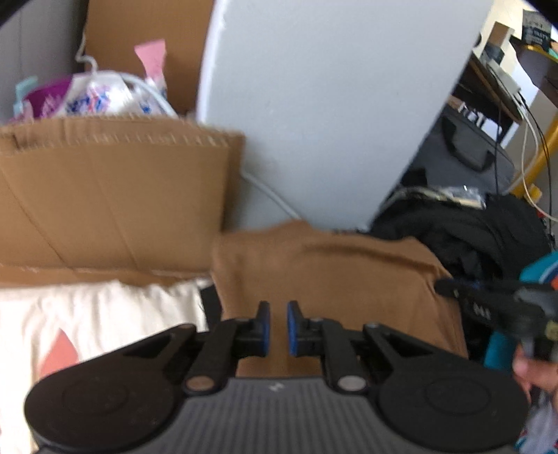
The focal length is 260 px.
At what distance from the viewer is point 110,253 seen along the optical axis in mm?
275

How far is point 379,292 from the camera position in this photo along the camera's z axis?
24.6 centimetres

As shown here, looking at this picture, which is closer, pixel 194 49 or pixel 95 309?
pixel 95 309

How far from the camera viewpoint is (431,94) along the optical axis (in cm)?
21.2

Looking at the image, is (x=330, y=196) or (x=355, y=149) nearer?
(x=355, y=149)

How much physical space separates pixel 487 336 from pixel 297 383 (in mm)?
371

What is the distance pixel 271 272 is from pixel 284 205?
0.098m

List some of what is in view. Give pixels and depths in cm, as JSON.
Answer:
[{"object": "shirt", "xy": [324, 276], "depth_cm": 23.9}]

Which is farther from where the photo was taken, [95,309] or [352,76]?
[95,309]

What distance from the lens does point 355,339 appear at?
9.5cm

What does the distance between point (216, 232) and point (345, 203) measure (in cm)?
17.5

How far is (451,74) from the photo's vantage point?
188mm

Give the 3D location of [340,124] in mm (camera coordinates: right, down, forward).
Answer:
(63, -122, 233)

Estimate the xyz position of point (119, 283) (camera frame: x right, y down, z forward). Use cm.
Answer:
(-21.4, 5.3, 29.0)

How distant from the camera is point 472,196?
0.456 m

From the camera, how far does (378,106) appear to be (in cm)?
22.0

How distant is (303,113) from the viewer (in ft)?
0.703

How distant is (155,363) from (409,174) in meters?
0.610
